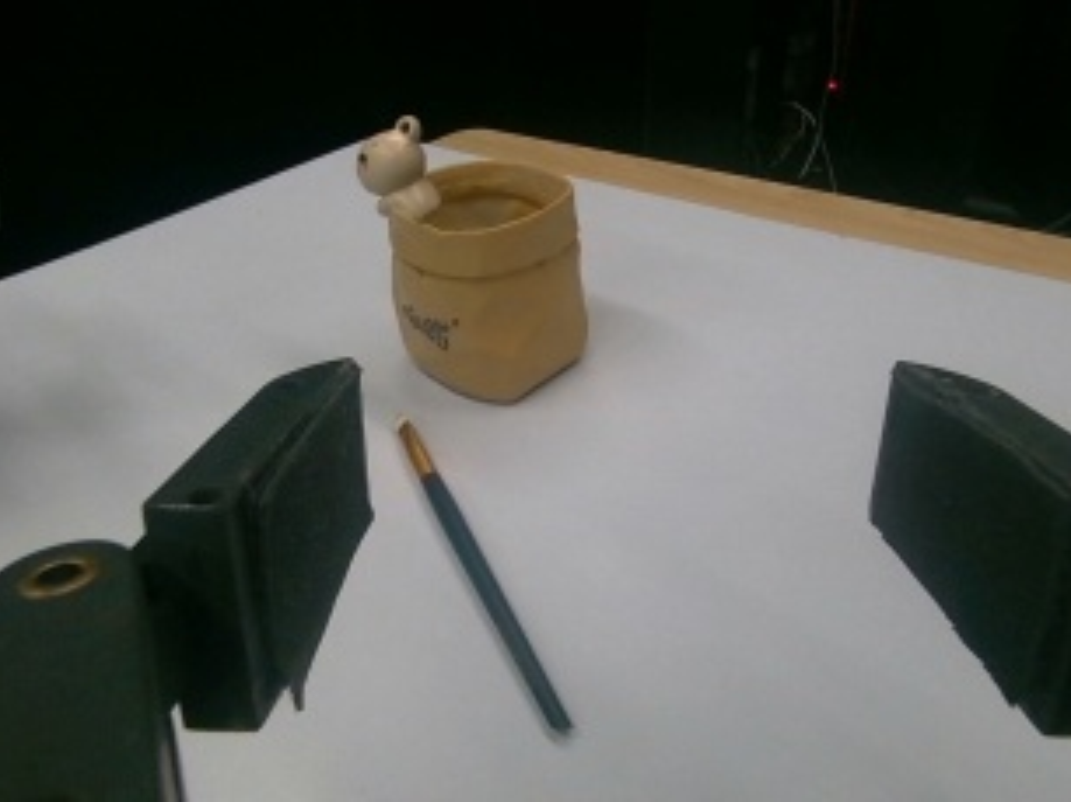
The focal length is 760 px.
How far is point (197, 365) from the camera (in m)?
0.358
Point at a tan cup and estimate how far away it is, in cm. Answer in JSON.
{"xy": [488, 267], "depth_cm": 27.6}
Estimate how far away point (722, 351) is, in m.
0.328
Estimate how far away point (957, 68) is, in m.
1.448
